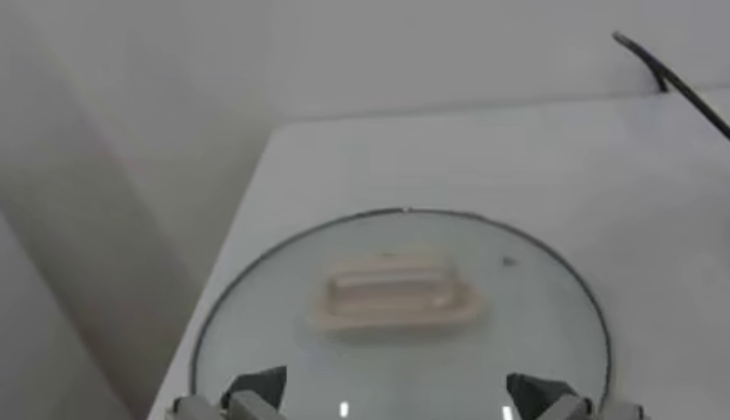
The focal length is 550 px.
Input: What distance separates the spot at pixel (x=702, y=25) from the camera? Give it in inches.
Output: Approximately 22.7 inches
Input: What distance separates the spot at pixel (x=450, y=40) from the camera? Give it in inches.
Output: Approximately 23.3 inches
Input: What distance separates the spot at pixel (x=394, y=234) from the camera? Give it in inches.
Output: Approximately 17.5 inches
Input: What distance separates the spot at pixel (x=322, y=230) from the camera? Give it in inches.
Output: Approximately 18.3 inches
